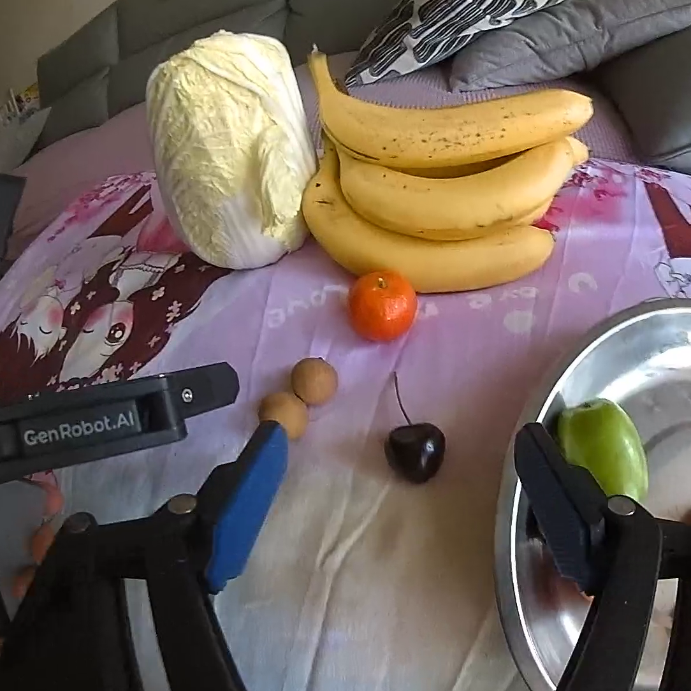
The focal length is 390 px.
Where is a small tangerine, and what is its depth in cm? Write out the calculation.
Pixel: (382, 306)
Edge pixels: (347, 306), (417, 306)
Apparent size = 417 − 347 = 70 px
Actual size ≈ 3.9 cm
Depth = focal length × actual size / apparent size = 390 × 3.9 / 70 = 21.7 cm
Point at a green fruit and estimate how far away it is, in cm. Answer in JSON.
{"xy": [603, 447], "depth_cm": 14.1}
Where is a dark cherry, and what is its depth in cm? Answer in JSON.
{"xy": [415, 451], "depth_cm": 16.7}
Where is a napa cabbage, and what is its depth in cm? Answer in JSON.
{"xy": [230, 153], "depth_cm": 18.7}
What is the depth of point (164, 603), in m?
0.047
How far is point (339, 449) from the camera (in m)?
0.188
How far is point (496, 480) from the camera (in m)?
0.168
